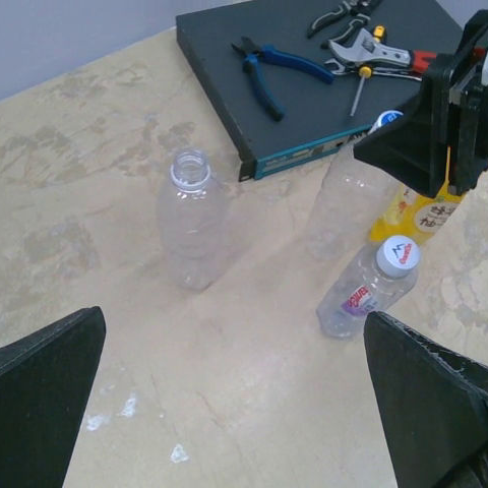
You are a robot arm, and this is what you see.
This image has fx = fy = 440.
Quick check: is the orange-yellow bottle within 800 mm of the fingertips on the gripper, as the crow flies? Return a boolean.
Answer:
true
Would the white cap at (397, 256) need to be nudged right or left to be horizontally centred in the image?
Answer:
left
